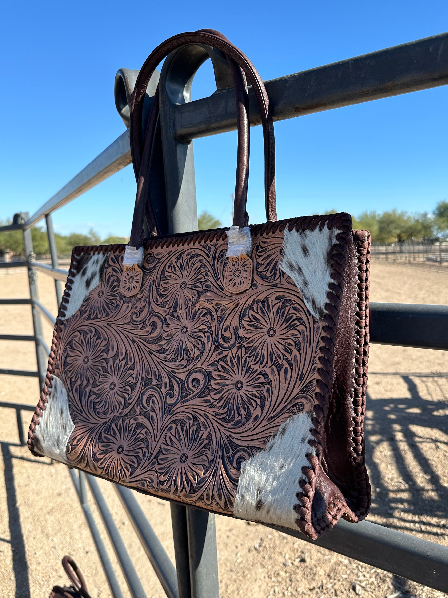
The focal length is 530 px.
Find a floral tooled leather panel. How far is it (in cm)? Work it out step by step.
Position in the image: (188, 369)
Endpoints: (90, 469), (281, 235)
Size in the image = √((281 - 90)² + (469 - 235)²) = 302 px
True size ≈ 32.4 cm
Distance = focal length × true size / size in the image = 530 × 32.4 / 302 = 56.9 cm
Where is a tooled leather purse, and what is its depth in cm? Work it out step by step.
Position in the image: (218, 349)
Endpoints: (182, 33), (236, 514)
Size in the image = √((236 - 182)² + (514 - 33)²) = 484 px
True size ≈ 50.0 cm
Distance = focal length × true size / size in the image = 530 × 50.0 / 484 = 54.8 cm
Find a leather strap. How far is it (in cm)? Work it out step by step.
Position in the image: (242, 125)
Endpoints: (199, 31), (233, 222)
Size in the image = √((233 - 199)² + (222 - 31)²) = 194 px
True size ≈ 21.1 cm
Distance = focal length × true size / size in the image = 530 × 21.1 / 194 = 57.6 cm
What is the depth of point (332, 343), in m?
0.48
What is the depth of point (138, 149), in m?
0.67
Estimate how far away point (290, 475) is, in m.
0.48
